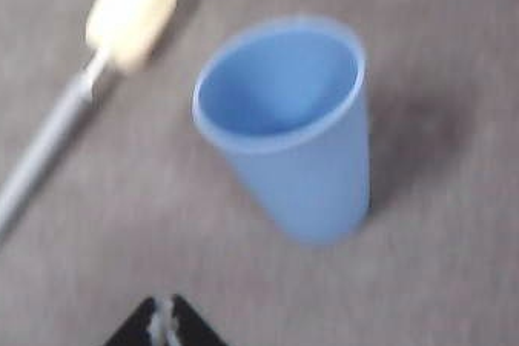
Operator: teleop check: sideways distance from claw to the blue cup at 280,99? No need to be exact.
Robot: 6 cm right
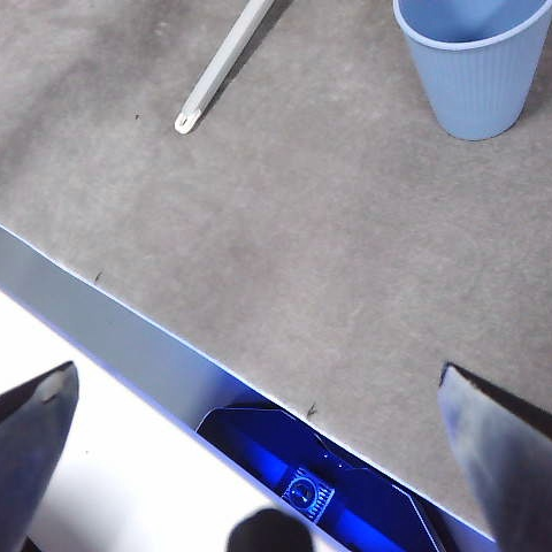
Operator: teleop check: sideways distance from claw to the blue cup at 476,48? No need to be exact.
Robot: 11 cm right
